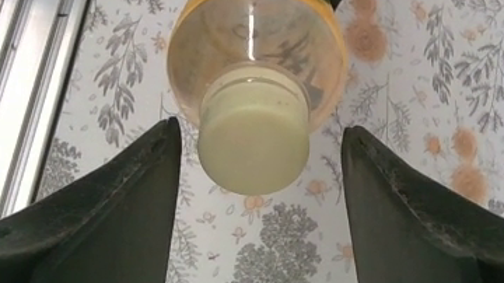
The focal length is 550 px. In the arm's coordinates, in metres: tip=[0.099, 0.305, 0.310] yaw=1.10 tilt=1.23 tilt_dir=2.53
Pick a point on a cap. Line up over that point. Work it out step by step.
Cap: at (254, 123)
Where the gripper would land: (260, 137)
Offset right in the image ≈ -0.005 m
Offset up in the image ≈ 0.002 m
Image right, in the arm's axes = (cos(yaw), sin(yaw)) = (cos(1.10), sin(1.10)) = (0.454, 0.891)
Image up, in the arm's axes = (-sin(yaw), cos(yaw)) = (-0.891, 0.454)
Move = offset right * image right + offset up * image up = -0.005 * (0.454, 0.891) + 0.002 * (-0.891, 0.454) = (-0.004, -0.004) m
Target = tip + move = (0.099, 0.305) + (-0.004, -0.004) = (0.095, 0.301) m
Distance to move = sqrt((-0.004)^2 + (-0.004)^2) = 0.006 m
Lined up before the move (within 0.02 m)? 0.006 < 0.02, so yes
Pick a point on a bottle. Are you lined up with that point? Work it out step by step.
Bottle: at (256, 48)
Where the gripper would land: (260, 137)
Offset right in the image ≈ 0.002 m
Offset up in the image ≈ 0.030 m
Image right, in the arm's axes = (cos(yaw), sin(yaw)) = (cos(1.10), sin(1.10)) = (0.454, 0.891)
Image up, in the arm's axes = (-sin(yaw), cos(yaw)) = (-0.891, 0.454)
Move = offset right * image right + offset up * image up = 0.002 * (0.454, 0.891) + 0.030 * (-0.891, 0.454) = (-0.026, 0.015) m
Target = tip + move = (0.099, 0.305) + (-0.026, 0.015) = (0.073, 0.320) m
Distance to move = sqrt((-0.026)^2 + 0.015^2) = 0.030 m
Lined up (within 0.02 m)? 0.030 >= 0.02, so no
